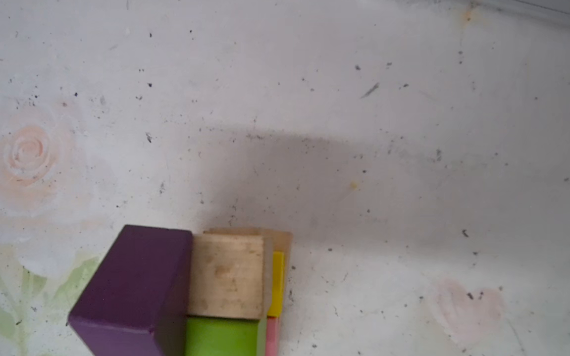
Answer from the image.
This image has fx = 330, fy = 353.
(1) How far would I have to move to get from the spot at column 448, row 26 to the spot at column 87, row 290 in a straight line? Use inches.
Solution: 8.3
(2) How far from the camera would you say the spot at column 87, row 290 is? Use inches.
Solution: 3.9
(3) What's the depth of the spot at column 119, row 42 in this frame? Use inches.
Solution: 8.6
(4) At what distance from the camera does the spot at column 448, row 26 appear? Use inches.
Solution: 8.0
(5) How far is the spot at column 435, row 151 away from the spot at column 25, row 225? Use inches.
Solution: 10.1
